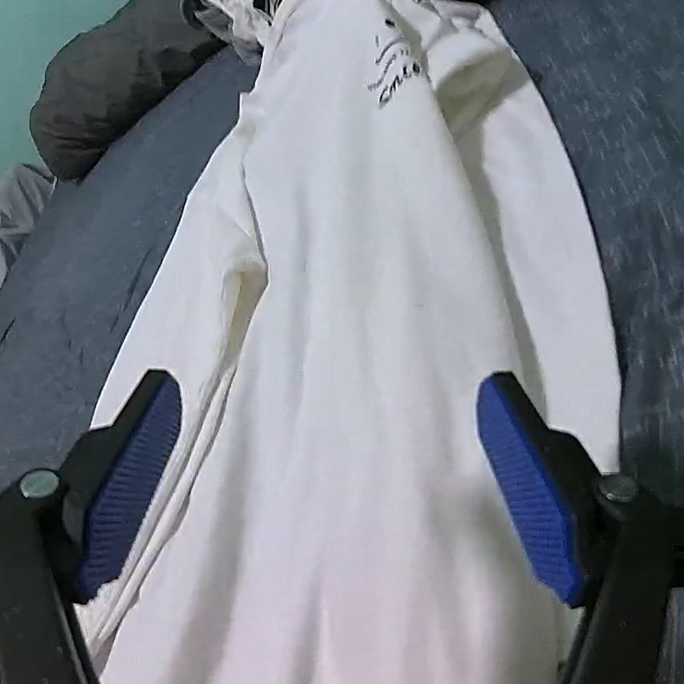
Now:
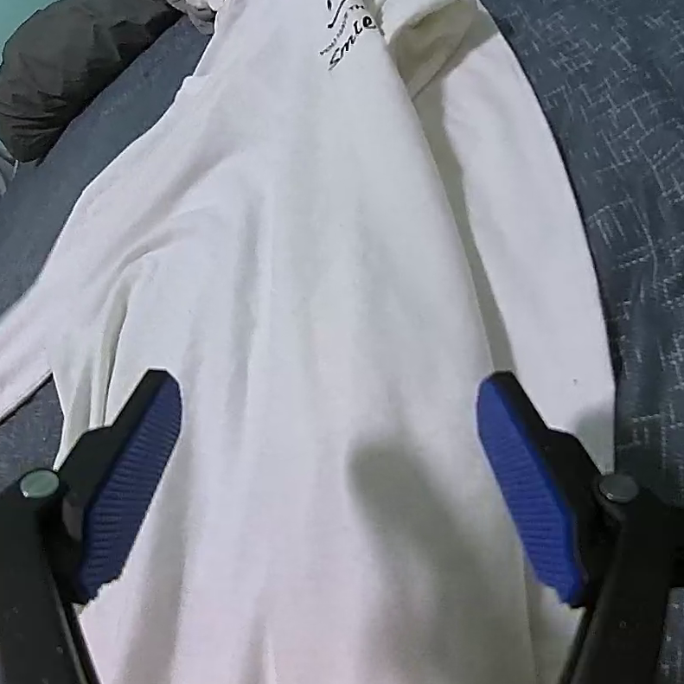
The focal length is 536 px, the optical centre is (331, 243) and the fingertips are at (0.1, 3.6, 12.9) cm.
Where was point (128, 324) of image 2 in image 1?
[191, 335]
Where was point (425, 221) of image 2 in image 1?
[465, 246]
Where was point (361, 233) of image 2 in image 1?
[406, 254]
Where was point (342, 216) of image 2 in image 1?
[390, 239]
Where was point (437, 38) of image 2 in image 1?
[476, 86]
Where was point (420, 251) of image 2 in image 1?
[461, 271]
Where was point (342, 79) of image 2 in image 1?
[390, 116]
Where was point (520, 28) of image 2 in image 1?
[548, 76]
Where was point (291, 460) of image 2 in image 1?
[345, 451]
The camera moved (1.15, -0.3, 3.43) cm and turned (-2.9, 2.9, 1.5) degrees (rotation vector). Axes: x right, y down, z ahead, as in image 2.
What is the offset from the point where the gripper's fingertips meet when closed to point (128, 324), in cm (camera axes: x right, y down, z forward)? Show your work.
Same point in image 1: (191, 335)
Lens distortion: too large to triangulate
Depth ≈ 33.9 cm
Right of the camera ≈ -13.7 cm
Down from the camera ≈ 5.5 cm
Offset = (right, down, depth) - fingertips = (-13.7, 5.5, 33.9) - (0.1, 3.6, 12.9) = (-13.8, 1.9, 21.0) cm
Between the fingers? no
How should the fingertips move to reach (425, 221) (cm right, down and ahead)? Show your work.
Same point in image 1: (465, 246)
Lens distortion: too large to triangulate
Depth ≈ 19.8 cm
Right of the camera = (x - centre x) * depth / focal length = (425 - 331) * 19.8 / 536 = 3.5 cm
Down from the camera = (y - centre y) * depth / focal length = (221 - 243) * 19.8 / 536 = -0.8 cm
Offset = (right, down, depth) - fingertips = (3.5, -0.8, 19.8) - (0.1, 3.6, 12.9) = (3.4, -4.4, 6.9) cm
Between the fingers? no
